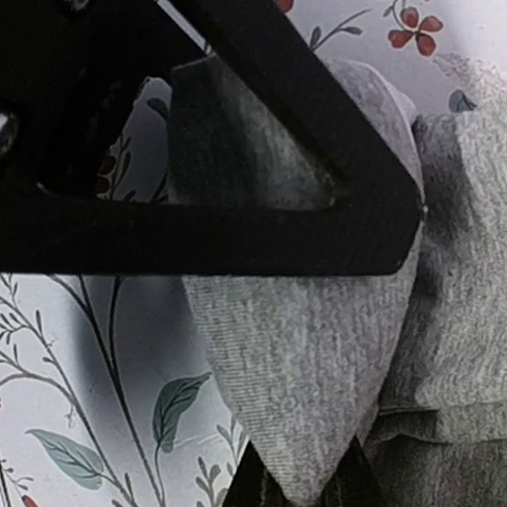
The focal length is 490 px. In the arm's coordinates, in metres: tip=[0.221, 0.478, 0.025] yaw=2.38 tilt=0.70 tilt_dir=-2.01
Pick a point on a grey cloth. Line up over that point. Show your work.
Grey cloth: at (300, 348)
Spot straight below the gripper: (324, 422)
Error right in the image ≈ 0.007 m (as if seen from straight overhead; perspective puts the point's pixel left of the landing spot)
Error up in the image ≈ 0.023 m
Image right, in the arm's axes = (cos(yaw), sin(yaw)) = (cos(2.38), sin(2.38)) = (-0.724, 0.690)
Image up, in the arm's axes = (-sin(yaw), cos(yaw)) = (-0.690, -0.724)
Move = error right * image right + error up * image up = 0.007 * (-0.724, 0.690) + 0.023 * (-0.690, -0.724) = (-0.021, -0.012) m
Target = tip + move = (0.221, 0.478) + (-0.021, -0.012) = (0.200, 0.466) m
Distance to move = sqrt((-0.021)^2 + (-0.012)^2) = 0.024 m
Already lined up (within 0.02 m)? 0.024 >= 0.02, so no
